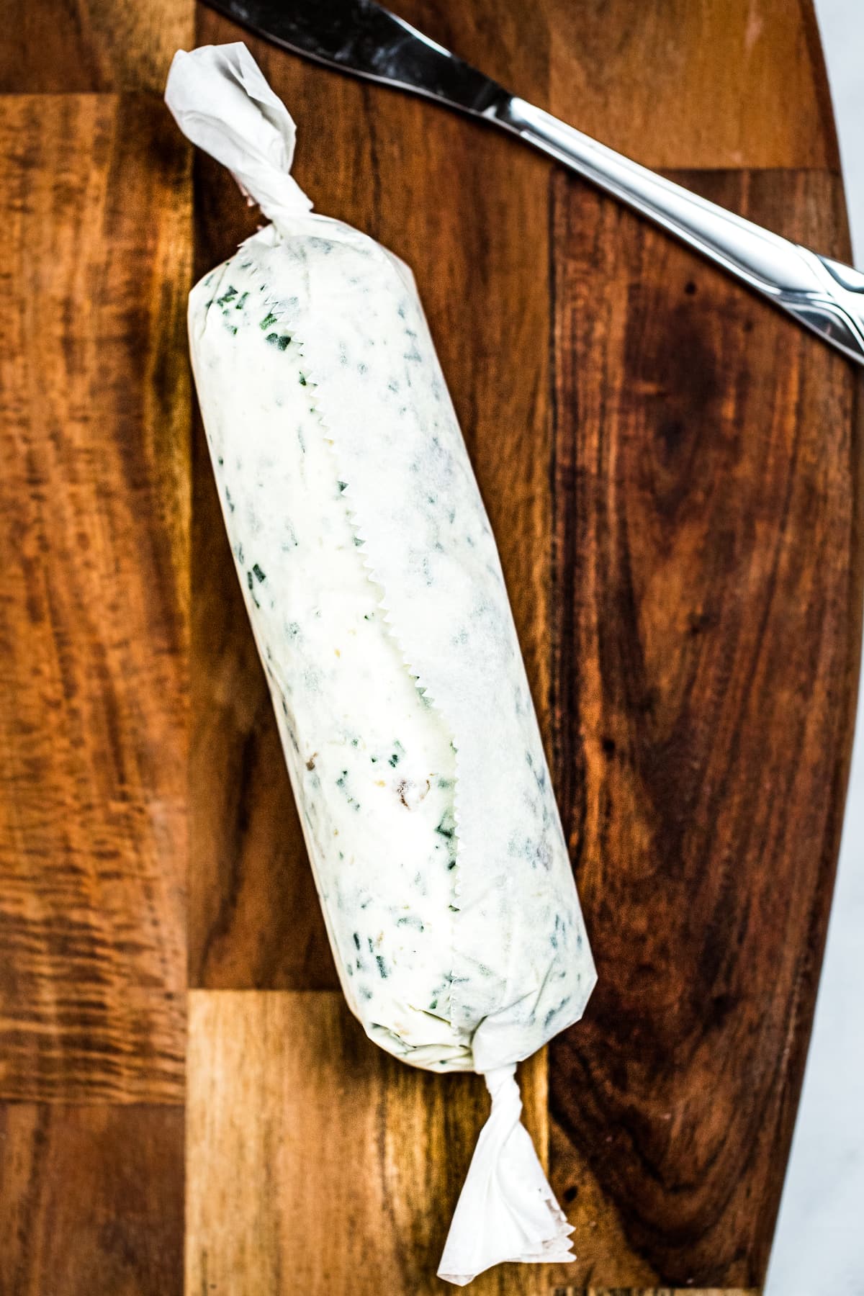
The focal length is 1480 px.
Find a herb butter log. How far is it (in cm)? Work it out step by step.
Position in the image: (384, 652)
Endpoints: (238, 45), (538, 1260)
Span in pixels = √((538 − 238)² + (1260 − 45)²) = 1251 px
True span ≈ 23.0 cm
Distance = focal length × true span / span in pixels = 1480 × 23.0 / 1251 = 27.2 cm
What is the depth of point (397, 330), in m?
0.277
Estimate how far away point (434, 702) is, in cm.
26.5
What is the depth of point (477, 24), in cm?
30.1
